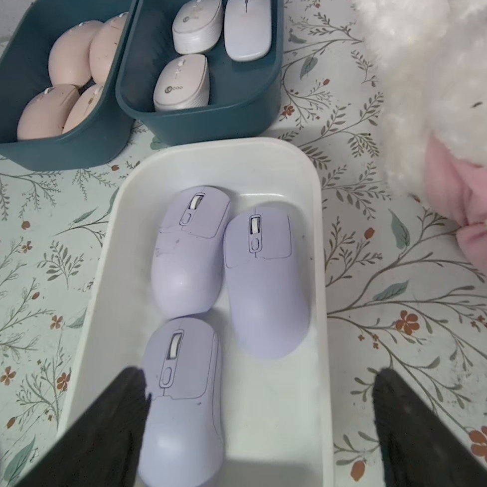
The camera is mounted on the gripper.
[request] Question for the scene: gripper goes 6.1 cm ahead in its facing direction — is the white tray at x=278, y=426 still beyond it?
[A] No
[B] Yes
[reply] B
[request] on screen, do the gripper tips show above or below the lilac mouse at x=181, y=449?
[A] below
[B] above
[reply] B
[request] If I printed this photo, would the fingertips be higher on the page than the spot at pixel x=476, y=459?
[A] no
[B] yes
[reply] B
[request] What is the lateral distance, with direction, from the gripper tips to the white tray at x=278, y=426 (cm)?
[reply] right: 1.3 cm
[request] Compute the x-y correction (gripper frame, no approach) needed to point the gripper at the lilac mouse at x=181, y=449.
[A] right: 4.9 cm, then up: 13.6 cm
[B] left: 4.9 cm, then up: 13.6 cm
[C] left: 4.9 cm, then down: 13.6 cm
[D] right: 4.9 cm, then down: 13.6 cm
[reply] C
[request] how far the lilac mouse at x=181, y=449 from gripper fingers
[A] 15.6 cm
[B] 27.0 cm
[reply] A
